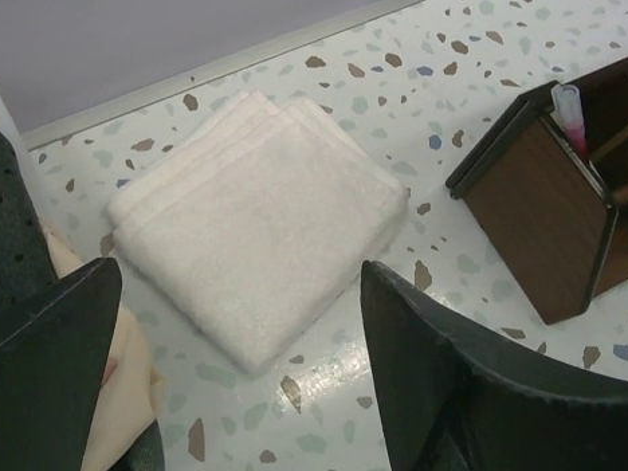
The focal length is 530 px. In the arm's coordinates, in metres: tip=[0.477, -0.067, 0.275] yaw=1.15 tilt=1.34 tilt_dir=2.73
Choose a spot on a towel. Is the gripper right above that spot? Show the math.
Towel: pixel (260, 218)
Where the gripper would land: (263, 392)
Offset right in the picture ≈ -0.001 m
Offset up in the picture ≈ 0.124 m
Picture right, in the arm's axes = (cos(yaw), sin(yaw)) = (cos(1.15), sin(1.15)) = (0.408, 0.913)
Picture up, in the arm's axes = (-sin(yaw), cos(yaw)) = (-0.913, 0.408)
Move = offset right · picture right + offset up · picture up = -0.001 · (0.408, 0.913) + 0.124 · (-0.913, 0.408) = (-0.114, 0.050) m
Target = tip + move = (0.477, -0.067) + (-0.114, 0.050) = (0.363, -0.017) m
Distance to move = √((-0.114)² + 0.050²) = 0.124 m
Lined up (within 0.02 m)? 0.124 ≥ 0.02, so no
